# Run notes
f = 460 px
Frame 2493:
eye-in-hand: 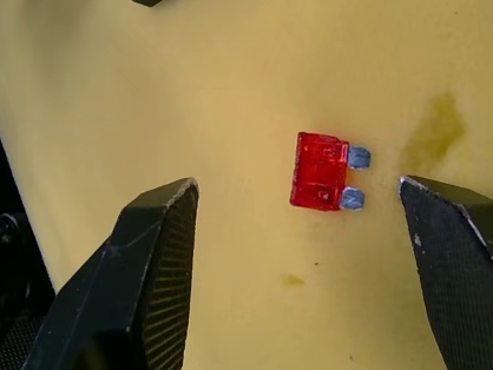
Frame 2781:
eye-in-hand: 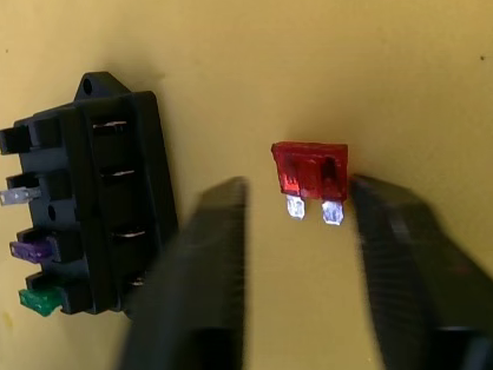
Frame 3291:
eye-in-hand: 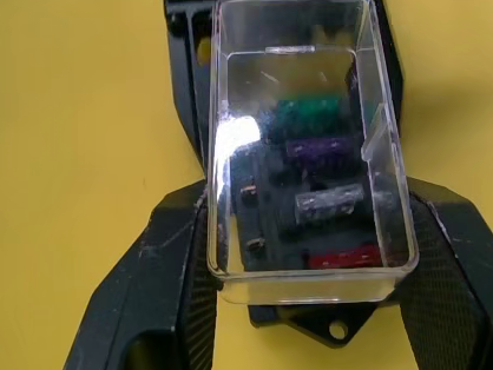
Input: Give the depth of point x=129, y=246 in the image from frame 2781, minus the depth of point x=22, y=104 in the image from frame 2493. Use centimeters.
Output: -9.8 cm
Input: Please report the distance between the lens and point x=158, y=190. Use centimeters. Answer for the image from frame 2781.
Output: 14.4 cm
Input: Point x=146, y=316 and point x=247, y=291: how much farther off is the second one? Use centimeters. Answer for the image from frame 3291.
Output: 2.2 cm
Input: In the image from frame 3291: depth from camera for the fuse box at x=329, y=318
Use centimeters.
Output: 11.6 cm
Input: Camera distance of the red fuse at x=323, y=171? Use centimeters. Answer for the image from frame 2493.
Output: 11.0 cm
